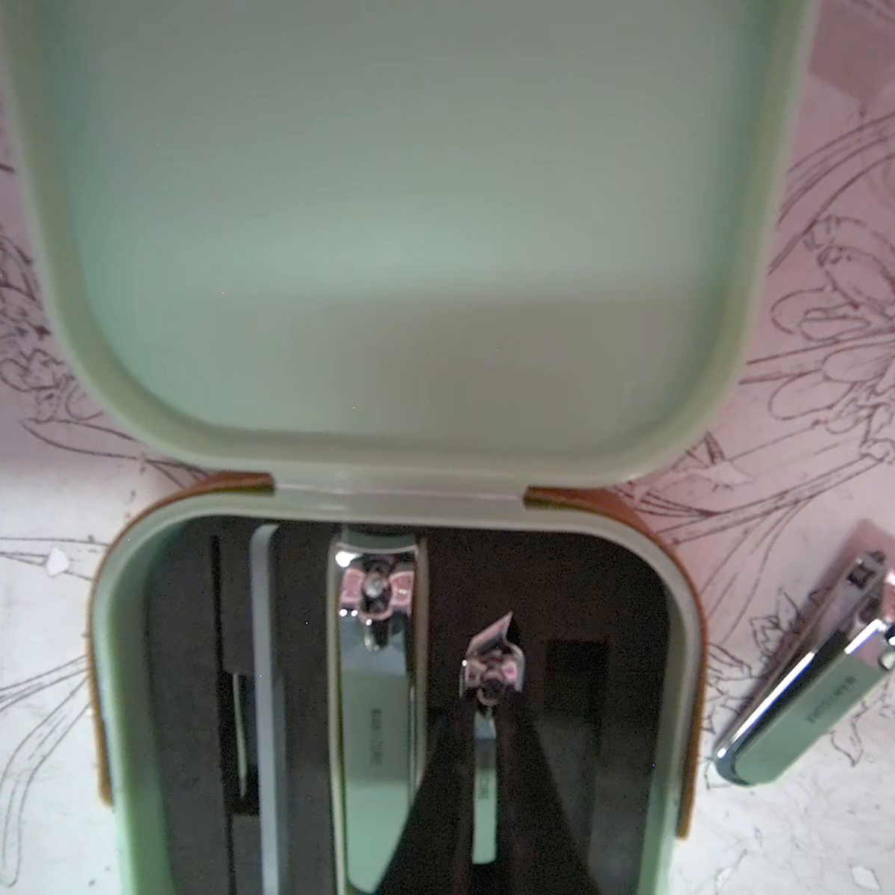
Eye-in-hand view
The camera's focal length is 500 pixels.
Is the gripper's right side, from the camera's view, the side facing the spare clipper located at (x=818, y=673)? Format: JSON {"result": "yes"}
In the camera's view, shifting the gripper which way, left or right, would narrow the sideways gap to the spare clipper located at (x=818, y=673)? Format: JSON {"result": "right"}
